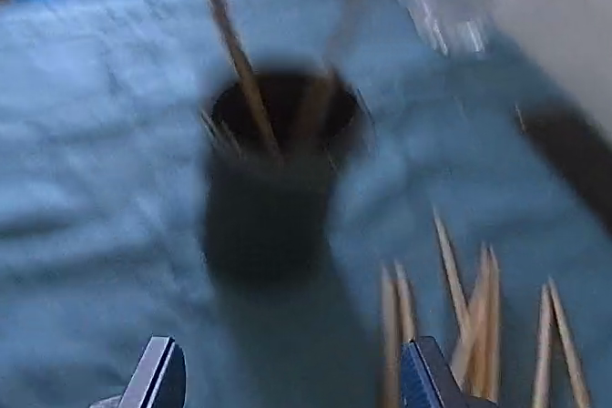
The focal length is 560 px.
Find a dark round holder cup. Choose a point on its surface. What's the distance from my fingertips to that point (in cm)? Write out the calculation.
Where the fingertips would meet: at (293, 352), depth ≈ 13.1 cm
Dark round holder cup: at (265, 218), depth ≈ 26.8 cm
Forward = object depth − fingertip depth = 26.8 − 13.1 = 13.7 cm
Right of the fingertips ≈ -1.4 cm
Down from the fingertips ≈ -2.9 cm
Distance = √(forward² + right² + down²) = √(13.7² + (-1.4)² + (-2.9)²) = 14.1 cm
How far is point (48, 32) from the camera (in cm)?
47.1
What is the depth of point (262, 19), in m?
0.523
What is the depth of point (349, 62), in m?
0.485
